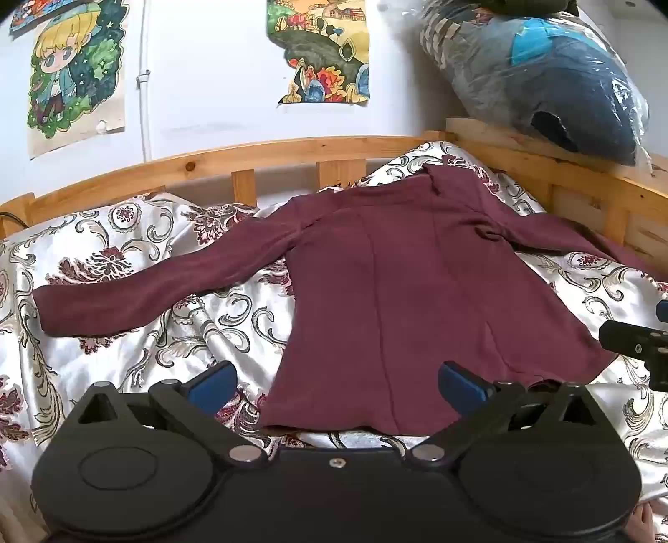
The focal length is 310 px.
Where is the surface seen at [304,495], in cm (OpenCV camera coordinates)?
(-0.6, 3.8, 4.7)

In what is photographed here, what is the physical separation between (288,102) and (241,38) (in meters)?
0.20

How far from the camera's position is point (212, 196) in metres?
0.58

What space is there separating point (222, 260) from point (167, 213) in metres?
0.18

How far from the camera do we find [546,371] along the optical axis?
26.3 centimetres

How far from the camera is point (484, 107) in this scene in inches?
21.69

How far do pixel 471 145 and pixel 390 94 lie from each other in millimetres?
249

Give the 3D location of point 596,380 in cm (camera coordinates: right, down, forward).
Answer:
(27.4, 9.8, 23.4)

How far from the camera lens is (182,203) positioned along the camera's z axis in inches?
20.90

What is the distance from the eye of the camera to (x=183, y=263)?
1.365 ft

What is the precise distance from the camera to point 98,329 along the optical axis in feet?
0.95

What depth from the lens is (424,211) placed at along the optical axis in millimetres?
518

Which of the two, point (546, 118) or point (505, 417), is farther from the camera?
point (546, 118)

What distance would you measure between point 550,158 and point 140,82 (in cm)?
85.7

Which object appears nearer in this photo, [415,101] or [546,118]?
[546,118]

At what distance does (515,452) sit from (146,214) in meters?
0.58

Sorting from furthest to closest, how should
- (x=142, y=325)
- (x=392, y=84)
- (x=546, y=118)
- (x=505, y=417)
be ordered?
(x=392, y=84) > (x=546, y=118) > (x=142, y=325) > (x=505, y=417)

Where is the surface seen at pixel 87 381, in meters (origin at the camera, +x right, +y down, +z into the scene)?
(-0.264, 0.098, 0.238)

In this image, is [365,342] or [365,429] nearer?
[365,429]

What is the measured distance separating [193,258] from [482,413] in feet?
1.48

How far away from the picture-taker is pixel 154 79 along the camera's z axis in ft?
1.50

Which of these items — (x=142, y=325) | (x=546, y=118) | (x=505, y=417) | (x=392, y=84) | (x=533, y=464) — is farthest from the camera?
(x=392, y=84)

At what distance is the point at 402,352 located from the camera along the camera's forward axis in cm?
31.5
